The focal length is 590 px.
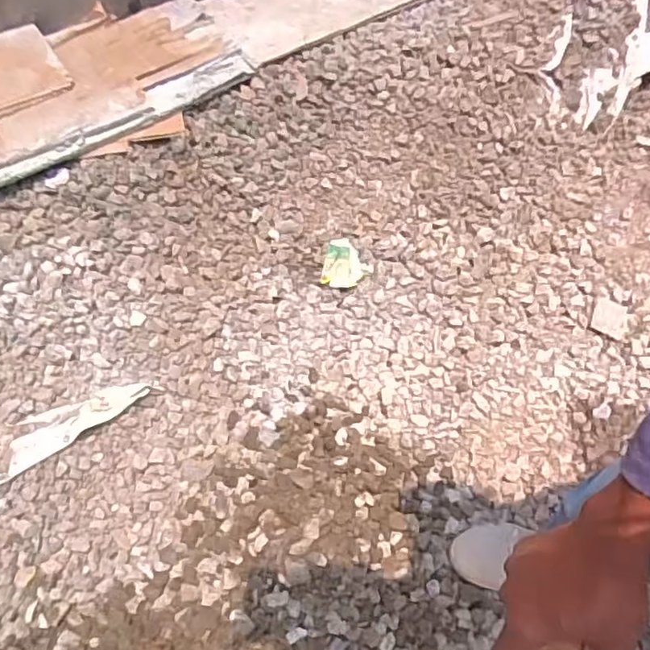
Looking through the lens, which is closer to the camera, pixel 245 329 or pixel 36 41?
pixel 245 329

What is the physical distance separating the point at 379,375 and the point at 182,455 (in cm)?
39.2

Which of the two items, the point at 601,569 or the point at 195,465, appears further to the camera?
the point at 195,465

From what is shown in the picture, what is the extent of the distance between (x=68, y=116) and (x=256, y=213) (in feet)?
1.383

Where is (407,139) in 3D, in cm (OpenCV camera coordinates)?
(17.4, -39.9, 131.6)

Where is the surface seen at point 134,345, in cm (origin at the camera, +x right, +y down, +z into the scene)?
(-33.9, 3.8, 103.2)

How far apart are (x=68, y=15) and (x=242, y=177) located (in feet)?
1.889

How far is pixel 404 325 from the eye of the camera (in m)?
1.181

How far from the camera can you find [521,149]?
134.9 centimetres

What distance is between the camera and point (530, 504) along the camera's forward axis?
42.21 inches

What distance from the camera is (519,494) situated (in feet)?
3.534

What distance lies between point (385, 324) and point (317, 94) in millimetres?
541

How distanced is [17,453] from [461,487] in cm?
75.6

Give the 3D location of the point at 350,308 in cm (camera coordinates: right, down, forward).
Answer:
(4.9, -3.1, 118.7)

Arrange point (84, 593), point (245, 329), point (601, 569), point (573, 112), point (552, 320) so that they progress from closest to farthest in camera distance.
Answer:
point (601, 569) → point (84, 593) → point (245, 329) → point (552, 320) → point (573, 112)

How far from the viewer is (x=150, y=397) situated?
1.001m

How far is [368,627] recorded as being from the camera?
2.864ft

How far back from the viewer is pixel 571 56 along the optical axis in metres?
1.391

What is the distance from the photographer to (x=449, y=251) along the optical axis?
1.269m

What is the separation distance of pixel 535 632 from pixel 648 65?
144.0 cm

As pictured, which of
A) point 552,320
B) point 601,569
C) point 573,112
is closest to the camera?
point 601,569

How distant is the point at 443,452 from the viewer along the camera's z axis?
108.5 centimetres

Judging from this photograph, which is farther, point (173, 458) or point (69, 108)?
point (69, 108)
